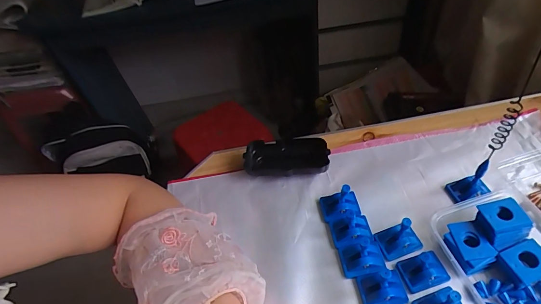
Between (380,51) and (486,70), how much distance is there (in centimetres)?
46.3

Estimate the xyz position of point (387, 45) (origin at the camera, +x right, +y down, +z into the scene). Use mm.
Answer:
(427, -388, 1187)

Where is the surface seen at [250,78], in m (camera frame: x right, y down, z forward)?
(-0.092, -0.343, 1.550)

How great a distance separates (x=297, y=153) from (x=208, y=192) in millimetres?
130

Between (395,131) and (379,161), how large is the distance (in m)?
0.065

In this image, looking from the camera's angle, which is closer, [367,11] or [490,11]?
[490,11]

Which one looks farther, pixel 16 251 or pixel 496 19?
pixel 496 19

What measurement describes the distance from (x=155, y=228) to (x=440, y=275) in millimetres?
289

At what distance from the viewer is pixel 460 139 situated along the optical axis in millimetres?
450

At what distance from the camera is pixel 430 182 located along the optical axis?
40.9cm

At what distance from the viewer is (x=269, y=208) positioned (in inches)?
16.19

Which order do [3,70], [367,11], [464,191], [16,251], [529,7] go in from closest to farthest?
[16,251] → [464,191] → [529,7] → [367,11] → [3,70]

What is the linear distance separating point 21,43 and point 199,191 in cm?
106.2

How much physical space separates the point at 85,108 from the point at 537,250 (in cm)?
141.4

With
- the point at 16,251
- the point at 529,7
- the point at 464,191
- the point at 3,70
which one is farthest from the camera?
the point at 3,70

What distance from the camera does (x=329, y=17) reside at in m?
1.080

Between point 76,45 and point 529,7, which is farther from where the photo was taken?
point 76,45

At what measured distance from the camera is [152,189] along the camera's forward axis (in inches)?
15.13

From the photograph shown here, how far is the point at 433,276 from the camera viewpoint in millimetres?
319

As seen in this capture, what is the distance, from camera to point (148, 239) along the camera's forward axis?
329 millimetres

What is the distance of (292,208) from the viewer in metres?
0.405

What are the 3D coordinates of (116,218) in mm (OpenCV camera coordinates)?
(-155, 68, 341)

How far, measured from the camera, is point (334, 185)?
0.423 m
